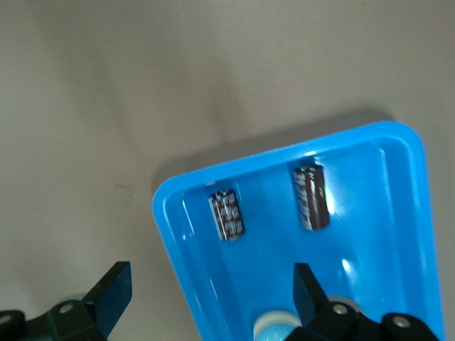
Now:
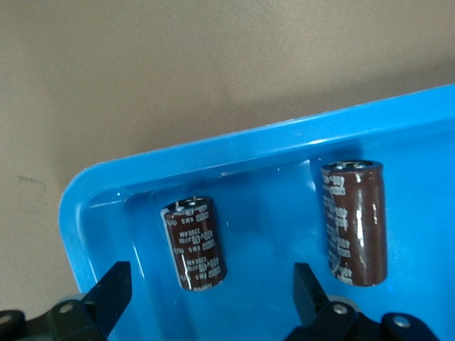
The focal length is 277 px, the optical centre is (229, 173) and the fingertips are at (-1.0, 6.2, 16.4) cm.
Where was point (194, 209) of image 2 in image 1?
[227, 196]
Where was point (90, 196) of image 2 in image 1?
[170, 194]
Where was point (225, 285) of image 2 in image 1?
[245, 236]
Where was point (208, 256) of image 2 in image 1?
[236, 221]
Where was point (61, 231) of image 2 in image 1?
[154, 214]
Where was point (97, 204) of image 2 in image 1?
[173, 198]
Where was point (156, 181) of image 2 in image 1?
[206, 183]
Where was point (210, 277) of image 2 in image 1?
[238, 232]
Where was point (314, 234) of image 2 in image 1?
[292, 205]
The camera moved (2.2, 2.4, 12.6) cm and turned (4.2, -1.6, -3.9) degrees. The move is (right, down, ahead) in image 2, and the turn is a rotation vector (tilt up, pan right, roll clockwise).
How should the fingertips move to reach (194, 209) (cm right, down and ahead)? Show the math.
Match in image 1: (227, 196)
Lens distortion: small
Without the rotation = (227, 196) rotated by (-4.2, 1.6, 3.9) degrees = (232, 217)
Disparity in x = 232 - 194 = 38 px
Pixels from centre = 232 - 229 = 3 px
Depth = (focal length · move right - pixels from centre · move ahead) / disparity = (277 · 2.2 - 3 · 12.6) / 38 = (609.4 - 37.8) / 38 = 571.6 / 38 = 15.0 cm
Right of the camera = (x - centre x) · depth / focal length = (194 - 229) · 15.0 / 277 = -1.9 cm
Down from the camera = (y - centre y) · depth / focal length = (209 - 173) · 15.0 / 277 = 1.9 cm
Offset = (right, down, depth) - fingertips = (-1.9, 1.9, 15.0) - (-1.0, 6.2, 16.4) = (-0.9, -4.3, -1.4) cm
Would the fingertips close on that exact spot? no
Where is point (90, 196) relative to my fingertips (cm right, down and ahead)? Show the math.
Match in image 1: (170, 194)
Lens distortion: small
Without the rotation = (170, 194) rotated by (-4.2, 1.6, 3.9) degrees = (176, 211)
Disparity in x = 176 - 90 = 86 px
Pixels from centre = 176 - 229 = -53 px
Depth = (focal length · move right - pixels from centre · move ahead) / disparity = (277 · 2.2 - (-53) · 12.6) / 86 = (609.4 - (-667.8)) / 86 = 1277.2 / 86 = 14.9 cm
Right of the camera = (x - centre x) · depth / focal length = (90 - 229) · 14.9 / 277 = -7.5 cm
Down from the camera = (y - centre y) · depth / focal length = (196 - 173) · 14.9 / 277 = 1.2 cm
Offset = (right, down, depth) - fingertips = (-7.5, 1.2, 14.9) - (-1.0, 6.2, 16.4) = (-6.5, -5.0, -1.5) cm
Would the fingertips close on that exact spot? no
